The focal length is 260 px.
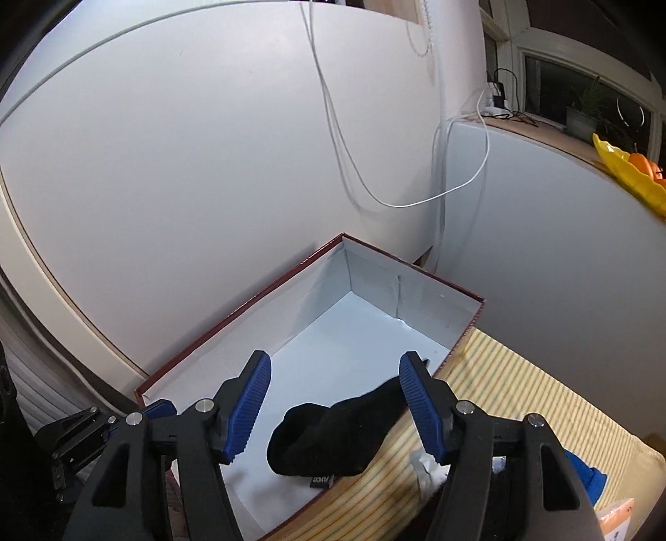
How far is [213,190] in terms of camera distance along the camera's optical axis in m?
0.211

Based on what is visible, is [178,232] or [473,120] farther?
[473,120]

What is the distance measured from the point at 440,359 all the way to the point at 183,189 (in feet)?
1.081

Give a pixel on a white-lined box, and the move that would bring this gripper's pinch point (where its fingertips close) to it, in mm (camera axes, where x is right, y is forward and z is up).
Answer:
[316,308], offset (-25, 215, 10)

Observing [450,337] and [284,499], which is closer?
[284,499]

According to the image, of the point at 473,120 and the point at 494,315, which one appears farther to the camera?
the point at 494,315

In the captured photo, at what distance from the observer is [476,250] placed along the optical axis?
522mm

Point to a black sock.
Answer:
(333, 428)

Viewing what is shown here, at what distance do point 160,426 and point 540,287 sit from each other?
2.036ft

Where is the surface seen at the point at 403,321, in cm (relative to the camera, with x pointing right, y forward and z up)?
(9.1, 32.9, -4.3)

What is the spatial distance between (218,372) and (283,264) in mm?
155

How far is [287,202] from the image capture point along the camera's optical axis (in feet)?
0.909

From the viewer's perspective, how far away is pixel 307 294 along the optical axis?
1.043ft

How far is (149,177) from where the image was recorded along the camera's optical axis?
161mm

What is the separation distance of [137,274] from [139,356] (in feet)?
0.327

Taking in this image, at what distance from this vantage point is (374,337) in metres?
0.324

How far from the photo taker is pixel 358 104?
26.5 cm

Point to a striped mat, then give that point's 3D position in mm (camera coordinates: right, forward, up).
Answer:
(500, 400), at (188, 228, -126)

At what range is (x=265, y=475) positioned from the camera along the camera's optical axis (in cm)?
21.3

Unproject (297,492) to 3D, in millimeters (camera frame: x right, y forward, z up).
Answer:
(-38, 198, -206)
